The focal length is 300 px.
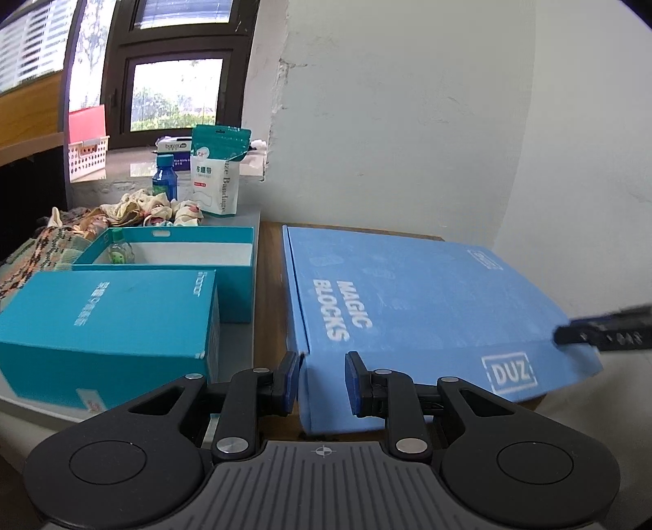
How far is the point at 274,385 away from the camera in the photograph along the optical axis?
0.098 metres

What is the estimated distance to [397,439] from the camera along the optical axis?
6.3 centimetres

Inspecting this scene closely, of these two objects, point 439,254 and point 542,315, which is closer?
point 542,315

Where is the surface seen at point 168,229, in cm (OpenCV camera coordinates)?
(-15.2, -5.4, 27.2)

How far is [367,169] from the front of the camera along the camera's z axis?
1.851 ft

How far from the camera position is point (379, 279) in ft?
0.973

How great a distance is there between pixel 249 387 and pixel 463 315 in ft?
0.753

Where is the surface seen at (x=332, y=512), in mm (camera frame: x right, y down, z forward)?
(2, 39, 42)

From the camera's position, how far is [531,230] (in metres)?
0.579

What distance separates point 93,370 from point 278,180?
0.490 meters

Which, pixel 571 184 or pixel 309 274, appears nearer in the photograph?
pixel 309 274

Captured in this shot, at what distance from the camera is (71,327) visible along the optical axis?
12.9 cm

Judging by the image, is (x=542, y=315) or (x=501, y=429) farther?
(x=542, y=315)

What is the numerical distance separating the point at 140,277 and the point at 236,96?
132.2cm

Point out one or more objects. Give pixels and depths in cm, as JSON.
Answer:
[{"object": "closed teal box", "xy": [106, 326], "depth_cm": 13.7}, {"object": "white bandage pack", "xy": [216, 179], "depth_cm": 43.0}, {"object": "blue bottle", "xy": [165, 179], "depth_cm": 41.6}, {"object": "small green bottle", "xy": [120, 251], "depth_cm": 24.9}, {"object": "open teal box", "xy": [171, 253], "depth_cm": 28.3}, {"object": "white perforated basket", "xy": [88, 157], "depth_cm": 49.9}]

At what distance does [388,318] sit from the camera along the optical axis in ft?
0.784

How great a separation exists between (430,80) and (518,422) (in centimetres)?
63.1

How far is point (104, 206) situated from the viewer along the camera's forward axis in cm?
37.2
